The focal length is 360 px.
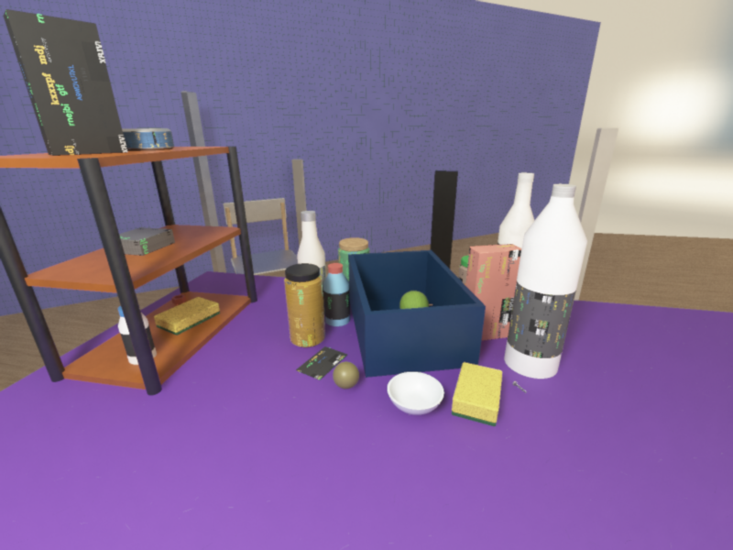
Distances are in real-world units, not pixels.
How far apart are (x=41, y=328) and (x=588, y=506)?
2.636 ft

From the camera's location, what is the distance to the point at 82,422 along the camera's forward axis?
0.521 meters

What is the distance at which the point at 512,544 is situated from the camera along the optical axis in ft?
1.186

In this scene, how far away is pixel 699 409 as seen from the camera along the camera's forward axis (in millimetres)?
532

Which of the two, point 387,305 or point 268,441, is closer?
point 268,441

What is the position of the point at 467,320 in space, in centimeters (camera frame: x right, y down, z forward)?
(16.8, 7.5, 59.3)

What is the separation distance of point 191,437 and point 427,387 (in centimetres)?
34.6

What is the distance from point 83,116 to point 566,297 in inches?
29.82

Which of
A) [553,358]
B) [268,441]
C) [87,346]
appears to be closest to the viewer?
[268,441]

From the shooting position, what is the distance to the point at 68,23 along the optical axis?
1.569 feet

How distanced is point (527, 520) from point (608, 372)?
34.8 cm

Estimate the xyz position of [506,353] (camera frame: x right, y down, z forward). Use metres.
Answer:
(0.250, 0.140, 0.641)

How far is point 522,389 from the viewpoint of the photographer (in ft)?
1.870

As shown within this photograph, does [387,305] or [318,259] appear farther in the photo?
[387,305]

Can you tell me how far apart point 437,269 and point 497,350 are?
21.1 centimetres

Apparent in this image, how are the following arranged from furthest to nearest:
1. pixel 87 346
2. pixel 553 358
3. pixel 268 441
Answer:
pixel 87 346
pixel 553 358
pixel 268 441

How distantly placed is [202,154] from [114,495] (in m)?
0.538

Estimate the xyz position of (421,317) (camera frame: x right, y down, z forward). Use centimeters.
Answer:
(9.0, 6.9, 57.9)

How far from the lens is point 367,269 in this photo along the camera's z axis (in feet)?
2.779

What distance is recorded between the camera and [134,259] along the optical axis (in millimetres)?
617

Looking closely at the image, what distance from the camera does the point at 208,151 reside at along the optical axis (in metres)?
0.680

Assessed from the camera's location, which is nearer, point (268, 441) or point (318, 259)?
point (268, 441)

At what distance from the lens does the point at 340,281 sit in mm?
739
